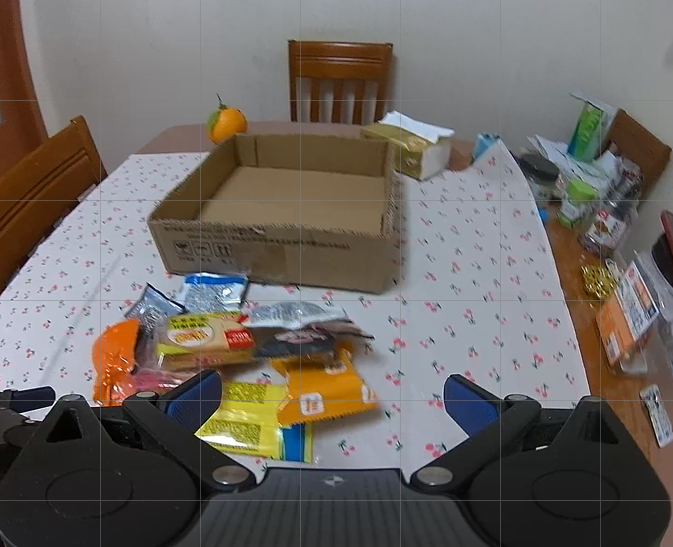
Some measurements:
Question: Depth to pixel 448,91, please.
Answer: About 1.170 m

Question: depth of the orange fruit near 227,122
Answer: About 0.592 m

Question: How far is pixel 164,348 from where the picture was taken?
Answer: About 0.247 m

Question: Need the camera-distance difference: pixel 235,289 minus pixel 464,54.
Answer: About -0.705 m

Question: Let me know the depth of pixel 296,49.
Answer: About 1.080 m

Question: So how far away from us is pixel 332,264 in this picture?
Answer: About 0.335 m

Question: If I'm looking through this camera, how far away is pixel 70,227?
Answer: About 0.449 m

